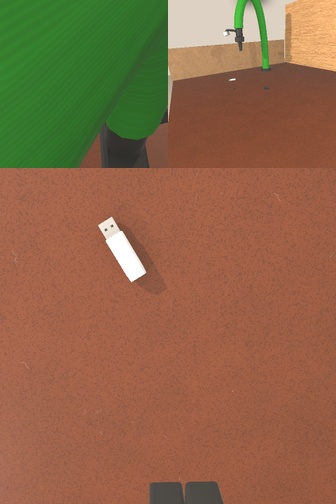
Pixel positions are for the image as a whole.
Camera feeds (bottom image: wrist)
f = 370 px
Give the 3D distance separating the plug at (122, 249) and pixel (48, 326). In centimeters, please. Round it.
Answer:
9
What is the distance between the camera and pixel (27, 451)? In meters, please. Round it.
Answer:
0.31
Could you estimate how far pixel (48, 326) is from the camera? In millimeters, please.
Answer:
288
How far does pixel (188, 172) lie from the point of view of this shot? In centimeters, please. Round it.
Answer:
27
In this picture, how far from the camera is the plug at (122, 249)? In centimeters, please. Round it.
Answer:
27
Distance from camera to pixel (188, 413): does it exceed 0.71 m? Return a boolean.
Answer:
false
